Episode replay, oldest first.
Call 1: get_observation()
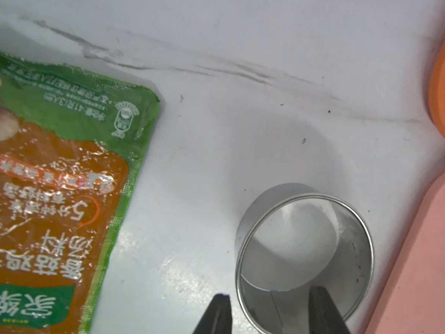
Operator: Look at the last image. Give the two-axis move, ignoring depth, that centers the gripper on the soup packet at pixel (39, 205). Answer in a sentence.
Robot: You'd go 10.2 cm left and 1.3 cm up.
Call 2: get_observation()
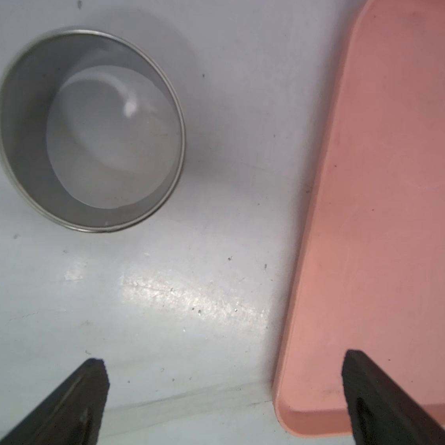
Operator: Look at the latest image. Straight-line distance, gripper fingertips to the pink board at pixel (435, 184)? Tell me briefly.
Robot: 18.2 cm, roughly.
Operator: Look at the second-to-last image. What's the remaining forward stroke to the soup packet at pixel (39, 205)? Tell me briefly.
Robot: The soup packet at pixel (39, 205): 3.7 cm.
